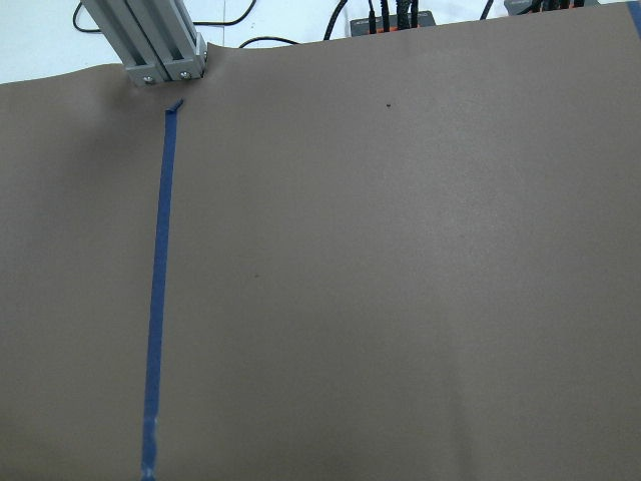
The surface at (175,456) sits 29.6 cm from the camera.
The camera sees the surface at (425,235) at a depth of 33.5 cm.
The depth of the surface at (587,422) is 27.9 cm.
The surface at (575,462) is at a depth of 27.2 cm.
Taking depth into account, the surface at (575,462) and the surface at (392,223) are 18.7 cm apart.
